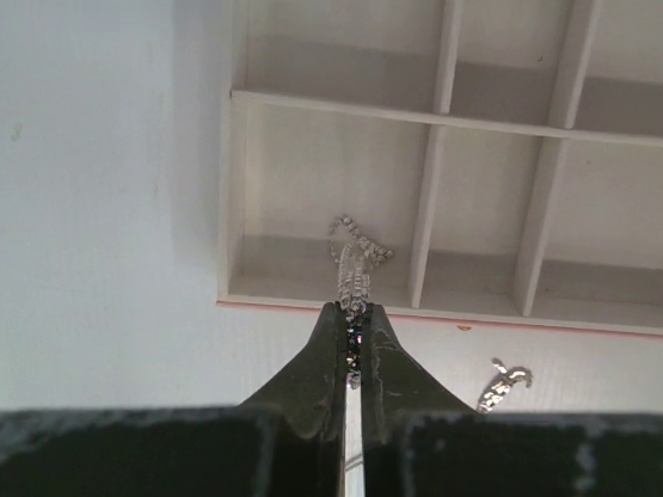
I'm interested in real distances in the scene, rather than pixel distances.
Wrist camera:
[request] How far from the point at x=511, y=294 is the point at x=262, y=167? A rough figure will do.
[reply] Best guess: 13 cm.
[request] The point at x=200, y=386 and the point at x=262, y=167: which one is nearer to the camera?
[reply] The point at x=262, y=167, it seems.
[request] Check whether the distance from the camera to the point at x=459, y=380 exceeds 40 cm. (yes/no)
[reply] no
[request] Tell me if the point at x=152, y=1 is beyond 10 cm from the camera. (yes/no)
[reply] yes
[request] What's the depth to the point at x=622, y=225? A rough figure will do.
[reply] Roughly 23 cm.
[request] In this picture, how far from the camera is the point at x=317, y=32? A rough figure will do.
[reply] 21 cm or so.
